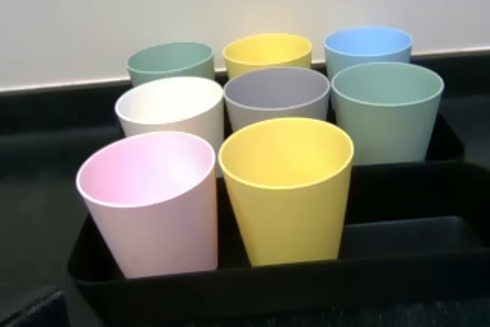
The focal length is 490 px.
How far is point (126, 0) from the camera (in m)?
0.45
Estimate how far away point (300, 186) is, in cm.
23.6
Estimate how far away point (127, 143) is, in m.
0.29
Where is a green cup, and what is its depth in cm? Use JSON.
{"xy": [386, 93], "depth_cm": 37.0}
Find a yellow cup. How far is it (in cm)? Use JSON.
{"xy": [289, 153], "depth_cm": 30.4}
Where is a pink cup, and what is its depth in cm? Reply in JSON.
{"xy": [144, 180], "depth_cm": 30.1}
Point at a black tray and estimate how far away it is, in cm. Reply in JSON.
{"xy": [436, 224], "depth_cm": 33.8}
